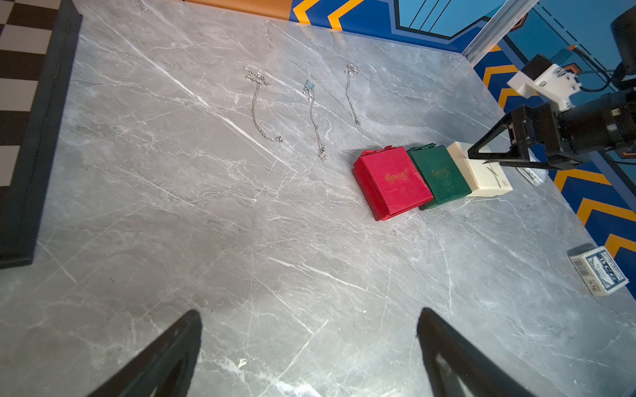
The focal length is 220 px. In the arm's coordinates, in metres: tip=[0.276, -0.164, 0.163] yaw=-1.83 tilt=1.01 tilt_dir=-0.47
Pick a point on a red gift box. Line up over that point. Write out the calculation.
Red gift box: at (392, 184)
Going straight down, the gripper lands at: (262, 323)
Error right in the picture: about 0.152 m
Error up in the picture: about 0.156 m
Picture right, in the arm's axes = (cos(yaw), sin(yaw)) = (cos(-1.83), sin(-1.83)) = (-0.256, -0.967)
Picture up, in the arm's axes = (-sin(yaw), cos(yaw)) = (0.967, -0.256)
Move = error right * picture right + error up * picture up = 0.152 * (-0.256, -0.967) + 0.156 * (0.967, -0.256) = (0.112, -0.187) m
Target = tip + move = (0.276, -0.164) + (0.112, -0.187) = (0.388, -0.351) m
Distance to move = sqrt(0.112^2 + (-0.187)^2) = 0.218 m
Lined up before moving (within 0.02 m)? 0.218 >= 0.02, so no
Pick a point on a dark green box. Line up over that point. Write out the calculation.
Dark green box: at (431, 159)
Going straight down, the gripper lands at: (262, 323)
Error right in the picture: about 0.235 m
Error up in the picture: about 0.212 m
Picture right, in the arm's axes = (cos(yaw), sin(yaw)) = (cos(-1.83), sin(-1.83)) = (-0.256, -0.967)
Picture up, in the arm's axes = (-sin(yaw), cos(yaw)) = (0.967, -0.256)
Move = error right * picture right + error up * picture up = 0.235 * (-0.256, -0.967) + 0.212 * (0.967, -0.256) = (0.145, -0.282) m
Target = tip + move = (0.276, -0.164) + (0.145, -0.282) = (0.421, -0.446) m
Distance to move = sqrt(0.145^2 + (-0.282)^2) = 0.317 m
Lined up before moving (within 0.02 m)? 0.317 >= 0.02, so no
